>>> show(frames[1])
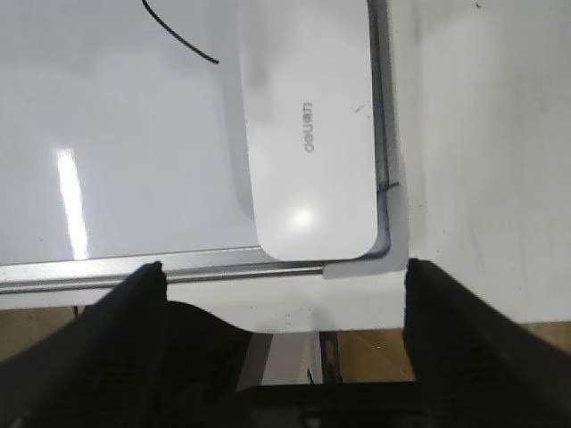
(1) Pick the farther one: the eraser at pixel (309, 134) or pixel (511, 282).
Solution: pixel (511, 282)
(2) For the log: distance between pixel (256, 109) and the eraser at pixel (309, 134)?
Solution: 2.9 centimetres
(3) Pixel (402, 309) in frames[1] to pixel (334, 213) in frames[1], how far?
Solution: 9.0 centimetres
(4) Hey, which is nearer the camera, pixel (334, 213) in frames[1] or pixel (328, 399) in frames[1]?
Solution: pixel (334, 213) in frames[1]
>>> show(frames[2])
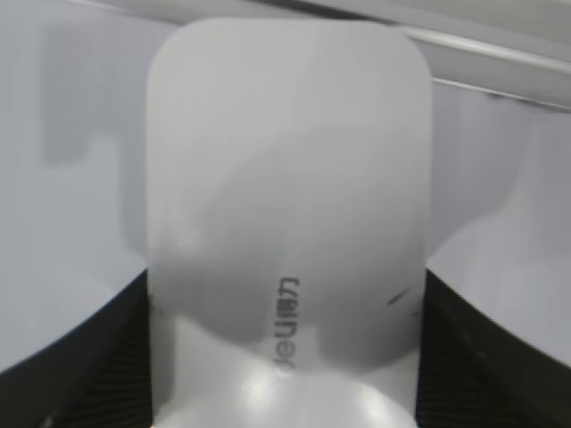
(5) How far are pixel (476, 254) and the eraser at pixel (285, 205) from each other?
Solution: 7.4 centimetres
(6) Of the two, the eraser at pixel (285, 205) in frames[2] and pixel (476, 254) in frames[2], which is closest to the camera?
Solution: the eraser at pixel (285, 205) in frames[2]
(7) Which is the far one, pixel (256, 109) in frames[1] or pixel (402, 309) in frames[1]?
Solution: pixel (402, 309) in frames[1]
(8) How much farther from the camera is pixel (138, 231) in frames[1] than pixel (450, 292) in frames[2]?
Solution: 16.5 centimetres
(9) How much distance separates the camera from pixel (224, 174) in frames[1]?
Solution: 25.1 centimetres
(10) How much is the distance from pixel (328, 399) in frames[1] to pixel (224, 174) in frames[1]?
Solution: 16.0 centimetres
